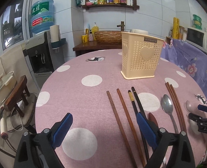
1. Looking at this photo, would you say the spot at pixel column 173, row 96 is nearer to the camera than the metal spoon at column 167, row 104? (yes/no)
No.
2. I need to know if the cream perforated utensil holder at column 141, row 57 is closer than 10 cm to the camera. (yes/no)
No.
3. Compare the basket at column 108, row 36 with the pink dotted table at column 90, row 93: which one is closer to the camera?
The pink dotted table.
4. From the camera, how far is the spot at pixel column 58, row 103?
20.5 cm.
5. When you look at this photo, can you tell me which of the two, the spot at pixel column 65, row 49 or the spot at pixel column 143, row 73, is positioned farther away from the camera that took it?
The spot at pixel column 65, row 49.
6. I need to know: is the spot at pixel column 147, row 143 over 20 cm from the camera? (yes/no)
No.
